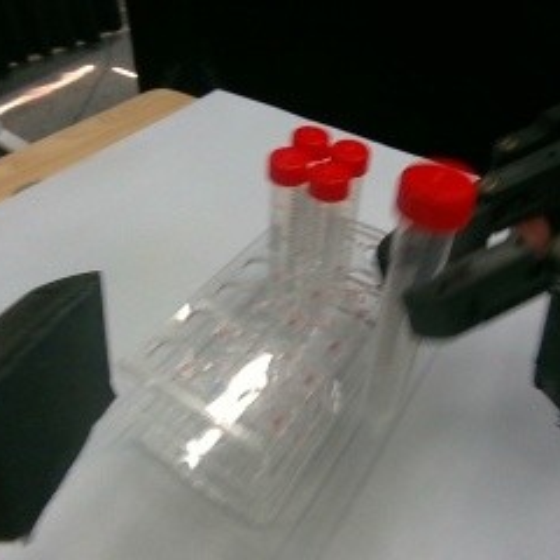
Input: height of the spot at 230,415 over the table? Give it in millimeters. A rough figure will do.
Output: approximately 71 mm
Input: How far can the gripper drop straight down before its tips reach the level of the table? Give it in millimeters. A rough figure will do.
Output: approximately 170 mm
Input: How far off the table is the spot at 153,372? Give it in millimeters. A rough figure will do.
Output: approximately 70 mm
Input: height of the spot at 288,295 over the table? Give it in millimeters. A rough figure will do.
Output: approximately 69 mm
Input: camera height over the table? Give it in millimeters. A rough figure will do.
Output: approximately 253 mm
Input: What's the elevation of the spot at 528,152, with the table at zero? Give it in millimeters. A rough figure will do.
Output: approximately 164 mm
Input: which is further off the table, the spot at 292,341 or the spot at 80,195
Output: the spot at 292,341
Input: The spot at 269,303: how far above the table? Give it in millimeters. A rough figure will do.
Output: approximately 69 mm
